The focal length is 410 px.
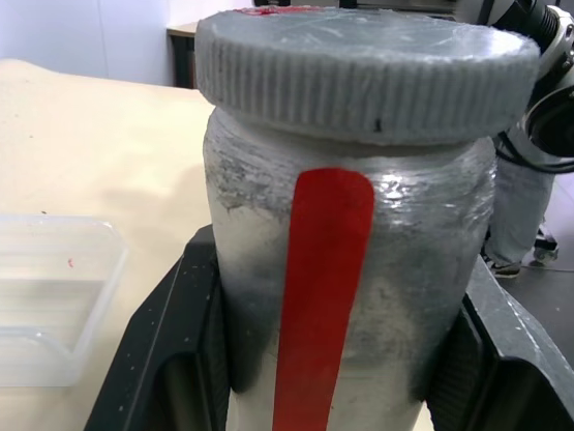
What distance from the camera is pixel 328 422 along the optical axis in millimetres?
69

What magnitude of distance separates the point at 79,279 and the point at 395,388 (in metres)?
0.258

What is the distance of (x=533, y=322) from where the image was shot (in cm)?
6.3

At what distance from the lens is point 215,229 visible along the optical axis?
0.065 meters

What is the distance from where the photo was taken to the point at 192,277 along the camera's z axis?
0.226ft

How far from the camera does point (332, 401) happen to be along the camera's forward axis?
67 mm

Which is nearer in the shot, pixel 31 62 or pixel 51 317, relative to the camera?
pixel 51 317

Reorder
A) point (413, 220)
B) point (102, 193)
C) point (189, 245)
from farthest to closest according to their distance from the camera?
point (102, 193), point (189, 245), point (413, 220)

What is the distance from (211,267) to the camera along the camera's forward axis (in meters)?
0.071

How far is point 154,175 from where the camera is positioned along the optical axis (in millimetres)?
426

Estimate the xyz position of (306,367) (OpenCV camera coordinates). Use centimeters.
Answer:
(0.3, 2.3, 6.3)

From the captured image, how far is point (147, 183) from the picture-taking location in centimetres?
40.9

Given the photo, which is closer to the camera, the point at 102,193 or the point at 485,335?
the point at 485,335

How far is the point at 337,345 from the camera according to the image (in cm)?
6.1

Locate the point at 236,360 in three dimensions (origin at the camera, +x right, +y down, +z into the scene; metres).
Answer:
(-0.009, 0.026, 0.073)

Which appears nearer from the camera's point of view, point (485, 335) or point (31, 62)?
point (485, 335)

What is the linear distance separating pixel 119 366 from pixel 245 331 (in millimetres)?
19

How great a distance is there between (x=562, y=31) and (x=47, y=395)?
1.214 ft

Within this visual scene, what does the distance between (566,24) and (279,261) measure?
306 mm

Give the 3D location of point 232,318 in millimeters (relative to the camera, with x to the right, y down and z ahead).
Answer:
(-9, 17, 69)

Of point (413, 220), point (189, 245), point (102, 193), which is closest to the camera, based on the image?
point (413, 220)

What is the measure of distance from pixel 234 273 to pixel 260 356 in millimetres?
15

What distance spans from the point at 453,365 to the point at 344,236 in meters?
0.031
